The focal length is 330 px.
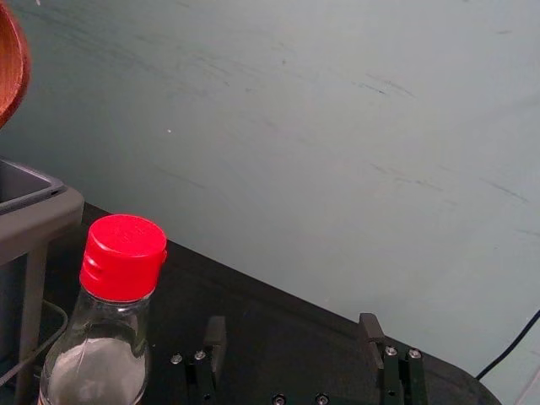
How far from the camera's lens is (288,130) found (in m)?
0.644

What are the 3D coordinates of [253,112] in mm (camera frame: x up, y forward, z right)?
(176, 646, -31)

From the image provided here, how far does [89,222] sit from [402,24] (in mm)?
567

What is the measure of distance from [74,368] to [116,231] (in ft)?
0.216

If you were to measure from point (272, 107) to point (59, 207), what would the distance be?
0.535 meters

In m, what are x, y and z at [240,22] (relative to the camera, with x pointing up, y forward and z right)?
(0.326, 0.595, -0.052)

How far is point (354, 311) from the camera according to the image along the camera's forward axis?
755 millimetres

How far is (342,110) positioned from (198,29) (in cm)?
30.6

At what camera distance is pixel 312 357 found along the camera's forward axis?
33.8cm

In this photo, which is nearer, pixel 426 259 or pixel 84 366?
pixel 84 366

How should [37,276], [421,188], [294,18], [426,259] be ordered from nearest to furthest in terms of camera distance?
[37,276], [294,18], [421,188], [426,259]

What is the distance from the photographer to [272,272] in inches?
29.89

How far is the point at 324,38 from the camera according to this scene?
1.897 feet

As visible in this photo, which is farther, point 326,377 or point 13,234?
point 326,377

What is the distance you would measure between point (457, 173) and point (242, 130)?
415 mm

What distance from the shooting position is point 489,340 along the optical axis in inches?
28.09

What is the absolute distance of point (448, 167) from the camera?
61.1cm

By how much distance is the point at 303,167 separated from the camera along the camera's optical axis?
0.663 meters

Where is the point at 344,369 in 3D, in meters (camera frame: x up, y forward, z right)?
(-0.171, 0.340, 0.077)

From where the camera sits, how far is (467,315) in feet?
2.310

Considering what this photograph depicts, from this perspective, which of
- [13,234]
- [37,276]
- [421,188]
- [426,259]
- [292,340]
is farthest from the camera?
[426,259]

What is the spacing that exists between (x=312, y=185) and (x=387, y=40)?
11.38 inches

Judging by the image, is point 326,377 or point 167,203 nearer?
point 326,377
